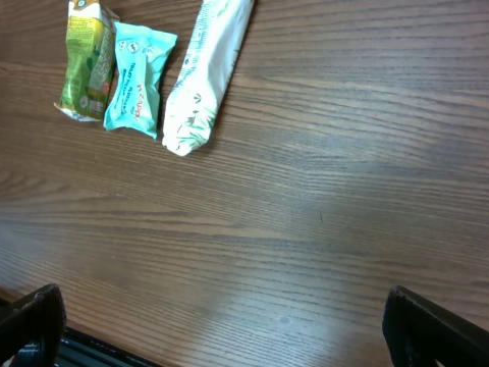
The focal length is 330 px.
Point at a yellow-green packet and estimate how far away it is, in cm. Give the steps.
Location: (80, 105)
Edge pixels: (68, 57), (113, 64)
Apparent span = sqrt((113 - 68)^2 + (64 - 57)^2) = 46 px
Actual span: about 5.1 cm
Depth = focal length * actual span / apparent span = 330 * 5.1 / 46 = 36.6 cm
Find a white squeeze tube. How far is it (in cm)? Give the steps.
Location: (182, 108)
Edge pixels: (183, 66), (229, 82)
Apparent span = sqrt((229 - 183)^2 + (82 - 66)^2) = 49 px
Actual span: about 5.2 cm
Depth = focal length * actual span / apparent span = 330 * 5.2 / 49 = 35.0 cm
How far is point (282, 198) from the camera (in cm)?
35.6
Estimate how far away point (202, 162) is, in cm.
38.7
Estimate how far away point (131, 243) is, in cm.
42.8
